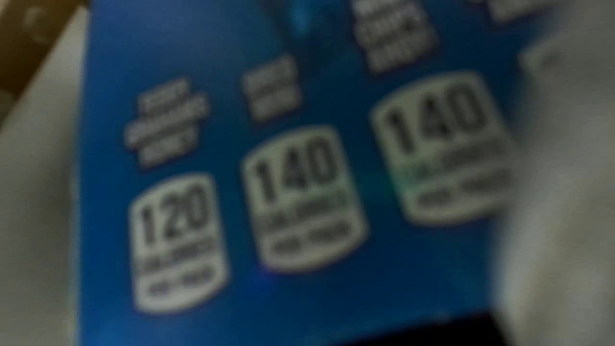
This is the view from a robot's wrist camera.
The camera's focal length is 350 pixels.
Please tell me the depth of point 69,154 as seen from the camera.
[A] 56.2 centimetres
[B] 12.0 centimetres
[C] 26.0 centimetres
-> C
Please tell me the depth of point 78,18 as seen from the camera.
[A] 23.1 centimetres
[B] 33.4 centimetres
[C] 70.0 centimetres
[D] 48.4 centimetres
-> A
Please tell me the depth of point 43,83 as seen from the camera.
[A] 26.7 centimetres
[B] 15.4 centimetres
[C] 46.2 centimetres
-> A
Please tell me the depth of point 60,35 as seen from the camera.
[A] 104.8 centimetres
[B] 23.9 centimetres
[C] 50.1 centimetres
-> B
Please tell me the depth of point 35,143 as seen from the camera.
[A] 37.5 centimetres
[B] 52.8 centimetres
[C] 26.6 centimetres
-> C
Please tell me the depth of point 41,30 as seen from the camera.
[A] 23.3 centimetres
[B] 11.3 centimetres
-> A
